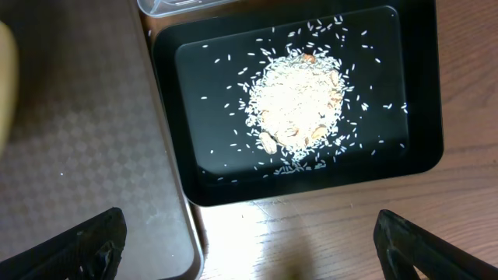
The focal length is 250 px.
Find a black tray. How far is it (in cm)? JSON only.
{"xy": [398, 22], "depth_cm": 26.9}
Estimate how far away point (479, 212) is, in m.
0.305
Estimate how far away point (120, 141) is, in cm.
29.8
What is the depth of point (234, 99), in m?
0.287
